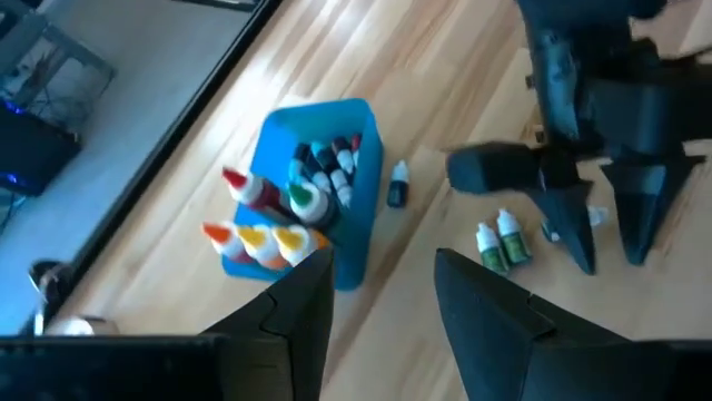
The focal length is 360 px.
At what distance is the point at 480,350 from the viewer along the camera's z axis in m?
0.078

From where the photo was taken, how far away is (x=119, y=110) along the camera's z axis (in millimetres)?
2401

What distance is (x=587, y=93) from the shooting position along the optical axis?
0.707ft

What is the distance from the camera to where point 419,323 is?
1.023 feet

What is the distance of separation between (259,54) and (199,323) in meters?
0.400

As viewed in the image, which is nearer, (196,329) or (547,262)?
(547,262)

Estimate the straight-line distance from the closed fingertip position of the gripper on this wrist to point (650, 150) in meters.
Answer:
0.165

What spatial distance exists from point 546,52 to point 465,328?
0.213m

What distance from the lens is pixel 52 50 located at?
8.382ft

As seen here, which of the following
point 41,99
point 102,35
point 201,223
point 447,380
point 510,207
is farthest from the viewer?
point 102,35

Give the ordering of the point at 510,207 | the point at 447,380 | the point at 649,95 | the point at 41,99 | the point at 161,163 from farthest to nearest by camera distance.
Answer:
the point at 41,99
the point at 161,163
the point at 510,207
the point at 447,380
the point at 649,95

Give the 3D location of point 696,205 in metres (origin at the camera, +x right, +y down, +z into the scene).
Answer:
(0.254, 0.002, 0.267)

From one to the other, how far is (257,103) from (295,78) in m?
0.066

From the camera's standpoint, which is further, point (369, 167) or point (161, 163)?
point (161, 163)

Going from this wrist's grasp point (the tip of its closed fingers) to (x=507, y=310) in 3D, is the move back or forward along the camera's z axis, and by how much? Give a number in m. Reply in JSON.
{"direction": "back", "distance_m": 0.041}

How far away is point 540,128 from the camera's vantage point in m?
0.338

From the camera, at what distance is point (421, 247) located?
33.9 centimetres

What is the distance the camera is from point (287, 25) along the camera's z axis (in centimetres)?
56.1

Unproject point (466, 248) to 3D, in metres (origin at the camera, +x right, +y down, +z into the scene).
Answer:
(0.097, 0.041, 0.322)

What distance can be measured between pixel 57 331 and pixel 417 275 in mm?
451

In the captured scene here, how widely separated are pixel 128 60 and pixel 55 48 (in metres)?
0.495

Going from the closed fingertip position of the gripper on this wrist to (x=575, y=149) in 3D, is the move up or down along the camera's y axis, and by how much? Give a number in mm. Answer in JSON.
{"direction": "up", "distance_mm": 54}

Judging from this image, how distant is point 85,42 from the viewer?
305.2cm

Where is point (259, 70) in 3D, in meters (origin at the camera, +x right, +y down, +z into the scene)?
(-0.150, -0.201, 0.544)

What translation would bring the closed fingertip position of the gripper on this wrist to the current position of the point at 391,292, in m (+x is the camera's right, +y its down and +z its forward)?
(0.020, 0.063, 0.224)

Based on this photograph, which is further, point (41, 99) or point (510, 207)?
point (41, 99)

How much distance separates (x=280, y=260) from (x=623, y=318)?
263mm
